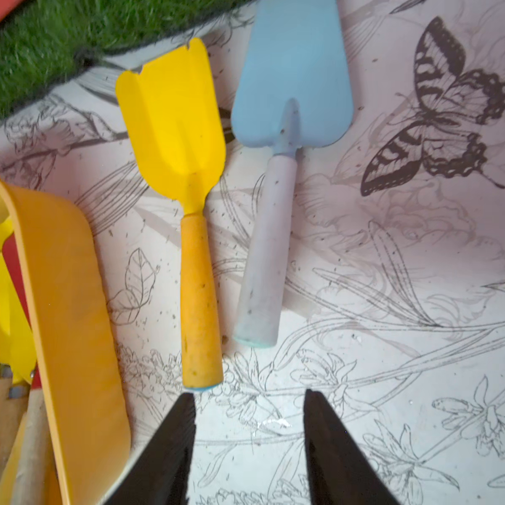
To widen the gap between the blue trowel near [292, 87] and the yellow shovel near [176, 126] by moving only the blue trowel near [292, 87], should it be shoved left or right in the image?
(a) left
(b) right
b
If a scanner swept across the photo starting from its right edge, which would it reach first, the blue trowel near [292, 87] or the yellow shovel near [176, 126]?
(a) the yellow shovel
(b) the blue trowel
b
